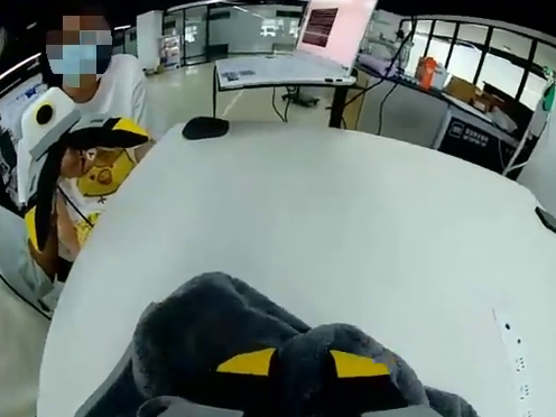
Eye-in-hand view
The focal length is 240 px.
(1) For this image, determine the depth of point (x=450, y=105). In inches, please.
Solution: 54.5
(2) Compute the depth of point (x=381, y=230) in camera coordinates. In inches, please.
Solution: 11.4
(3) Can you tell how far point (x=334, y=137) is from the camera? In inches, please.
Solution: 19.3
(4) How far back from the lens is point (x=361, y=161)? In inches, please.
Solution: 16.4
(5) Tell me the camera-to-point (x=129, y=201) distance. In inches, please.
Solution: 12.3
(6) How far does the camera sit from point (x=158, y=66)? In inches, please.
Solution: 192.8
